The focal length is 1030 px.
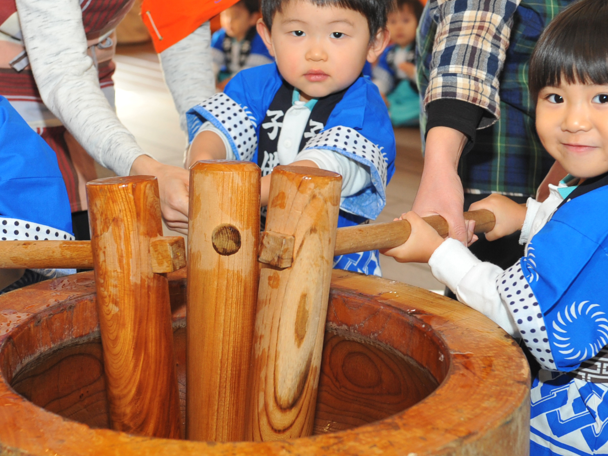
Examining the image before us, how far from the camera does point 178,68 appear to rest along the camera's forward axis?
1799mm

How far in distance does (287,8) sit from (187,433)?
2.28 ft

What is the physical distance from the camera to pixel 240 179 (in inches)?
38.6

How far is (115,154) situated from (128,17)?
781 cm

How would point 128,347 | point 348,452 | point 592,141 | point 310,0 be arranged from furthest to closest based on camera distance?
point 310,0
point 592,141
point 128,347
point 348,452

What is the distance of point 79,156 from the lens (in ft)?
6.05

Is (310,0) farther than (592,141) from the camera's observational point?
Yes

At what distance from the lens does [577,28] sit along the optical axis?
123 centimetres

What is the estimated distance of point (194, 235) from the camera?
101cm

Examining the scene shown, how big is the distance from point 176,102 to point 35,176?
1.62ft

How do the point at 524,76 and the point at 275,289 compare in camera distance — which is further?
the point at 524,76

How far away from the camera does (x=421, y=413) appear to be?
2.75 feet

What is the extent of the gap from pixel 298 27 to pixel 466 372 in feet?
2.51

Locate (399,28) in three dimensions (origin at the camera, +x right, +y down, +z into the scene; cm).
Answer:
(54, -112, 589)

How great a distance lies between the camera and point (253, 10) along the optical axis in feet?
20.8

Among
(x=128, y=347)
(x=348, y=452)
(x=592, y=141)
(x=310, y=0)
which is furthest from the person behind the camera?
(x=310, y=0)

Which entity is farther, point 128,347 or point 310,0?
point 310,0

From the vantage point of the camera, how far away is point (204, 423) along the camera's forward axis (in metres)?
1.07

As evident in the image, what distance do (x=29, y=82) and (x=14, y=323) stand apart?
2.60ft

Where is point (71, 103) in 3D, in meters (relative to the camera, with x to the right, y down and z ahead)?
(-0.34, -0.18, 1.49)

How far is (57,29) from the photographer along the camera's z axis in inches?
59.9

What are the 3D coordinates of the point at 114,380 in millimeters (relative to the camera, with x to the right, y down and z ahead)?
(-192, 155, 1033)

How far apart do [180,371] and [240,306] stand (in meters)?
0.28
